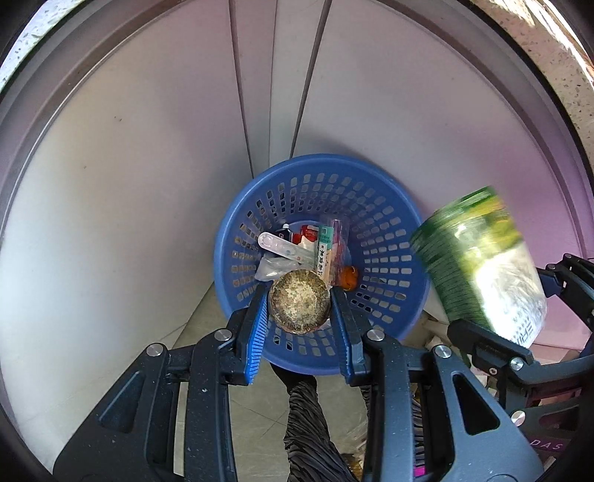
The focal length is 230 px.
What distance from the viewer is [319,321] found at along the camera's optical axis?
0.350 feet

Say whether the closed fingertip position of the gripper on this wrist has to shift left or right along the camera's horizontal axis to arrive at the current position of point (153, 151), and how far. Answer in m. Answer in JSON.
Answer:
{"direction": "left", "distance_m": 0.112}

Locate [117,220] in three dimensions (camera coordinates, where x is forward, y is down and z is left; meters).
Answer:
(0.145, -0.012, 0.149)

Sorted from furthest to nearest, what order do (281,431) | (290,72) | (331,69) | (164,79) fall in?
(281,431), (290,72), (331,69), (164,79)

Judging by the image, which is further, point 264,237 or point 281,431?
point 281,431

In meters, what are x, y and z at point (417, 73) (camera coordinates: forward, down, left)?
(0.123, -0.122, -0.089)

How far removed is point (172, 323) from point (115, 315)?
0.325 meters

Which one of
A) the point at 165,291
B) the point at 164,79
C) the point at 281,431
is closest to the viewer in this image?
the point at 164,79

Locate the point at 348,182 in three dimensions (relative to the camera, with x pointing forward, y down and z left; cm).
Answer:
(29.9, -7.1, -6.7)

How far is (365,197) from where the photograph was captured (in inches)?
12.31

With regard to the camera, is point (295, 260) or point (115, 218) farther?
point (295, 260)

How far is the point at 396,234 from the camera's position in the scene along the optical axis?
0.305 m

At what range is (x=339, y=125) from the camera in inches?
9.45

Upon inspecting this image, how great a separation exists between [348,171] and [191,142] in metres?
0.184

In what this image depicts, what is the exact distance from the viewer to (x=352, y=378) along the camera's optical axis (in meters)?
0.064

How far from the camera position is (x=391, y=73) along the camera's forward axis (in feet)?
0.452

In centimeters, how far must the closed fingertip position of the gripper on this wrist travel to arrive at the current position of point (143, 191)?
15.4

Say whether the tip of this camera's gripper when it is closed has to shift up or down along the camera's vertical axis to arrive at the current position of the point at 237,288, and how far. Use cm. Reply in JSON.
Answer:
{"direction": "down", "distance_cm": 3.0}

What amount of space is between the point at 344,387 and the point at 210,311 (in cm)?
57.8

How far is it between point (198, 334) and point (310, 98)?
0.774 metres

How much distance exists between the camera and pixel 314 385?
26.26 inches

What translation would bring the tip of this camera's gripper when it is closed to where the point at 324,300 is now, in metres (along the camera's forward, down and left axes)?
(-0.021, -0.003, -0.013)

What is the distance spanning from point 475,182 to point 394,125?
99mm

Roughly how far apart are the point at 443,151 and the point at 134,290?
379 mm

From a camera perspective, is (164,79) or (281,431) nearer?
(164,79)

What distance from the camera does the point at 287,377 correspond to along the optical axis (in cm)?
65.9

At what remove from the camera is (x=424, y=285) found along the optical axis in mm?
241
